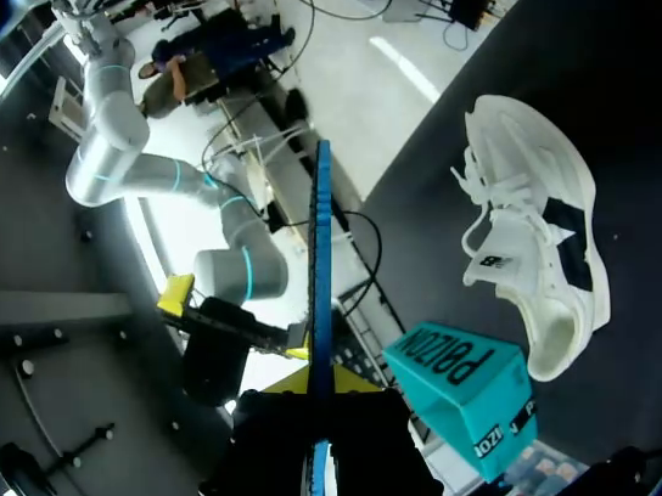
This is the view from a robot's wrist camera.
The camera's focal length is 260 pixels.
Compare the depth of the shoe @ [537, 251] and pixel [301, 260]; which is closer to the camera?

That's the shoe @ [537, 251].

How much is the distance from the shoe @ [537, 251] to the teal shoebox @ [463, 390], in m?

Around 0.30m, point to point.

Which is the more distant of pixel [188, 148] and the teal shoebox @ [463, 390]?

Pixel [188, 148] is the more distant one.

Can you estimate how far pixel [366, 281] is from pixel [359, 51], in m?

About 2.61m.

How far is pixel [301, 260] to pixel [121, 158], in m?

Straight line: 2.90m.

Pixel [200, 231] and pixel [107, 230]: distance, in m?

The distance is about 1.45m.

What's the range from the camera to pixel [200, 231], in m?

Roughly 3.11m from the viewpoint.

